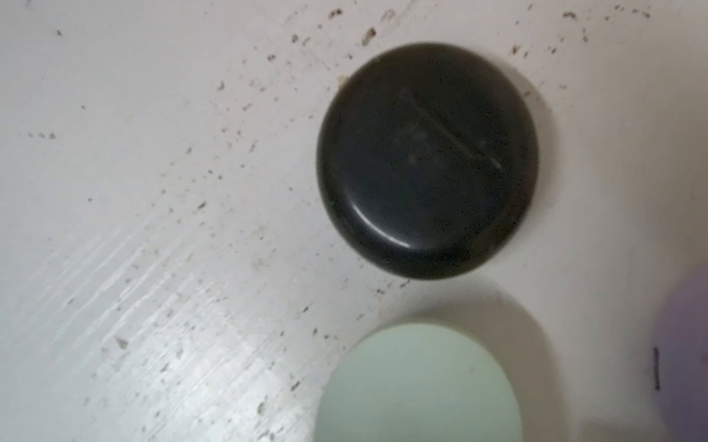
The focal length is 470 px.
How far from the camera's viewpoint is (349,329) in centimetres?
11.5

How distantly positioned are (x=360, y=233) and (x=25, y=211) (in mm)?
90

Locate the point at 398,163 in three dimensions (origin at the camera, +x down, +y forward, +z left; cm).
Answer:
(-1.1, 9.8, -1.0)

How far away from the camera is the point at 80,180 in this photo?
0.428 feet

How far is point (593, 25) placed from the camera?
4.44 inches

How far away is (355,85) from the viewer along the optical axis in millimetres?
102

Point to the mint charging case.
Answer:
[415, 403]

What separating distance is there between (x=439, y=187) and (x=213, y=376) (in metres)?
0.070

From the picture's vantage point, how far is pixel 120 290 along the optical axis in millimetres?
125

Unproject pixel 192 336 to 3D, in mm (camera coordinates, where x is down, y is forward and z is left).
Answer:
(27, 121, 38)

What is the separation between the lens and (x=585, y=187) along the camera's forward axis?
0.109 meters

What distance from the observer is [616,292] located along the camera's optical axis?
4.14 inches

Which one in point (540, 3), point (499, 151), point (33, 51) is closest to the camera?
point (499, 151)

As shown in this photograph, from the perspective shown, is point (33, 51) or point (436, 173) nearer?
point (436, 173)

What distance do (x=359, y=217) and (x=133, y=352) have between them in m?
0.067

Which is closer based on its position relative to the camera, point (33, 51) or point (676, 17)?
point (676, 17)

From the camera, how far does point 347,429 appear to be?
0.293 ft

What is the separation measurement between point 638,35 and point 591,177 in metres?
0.037
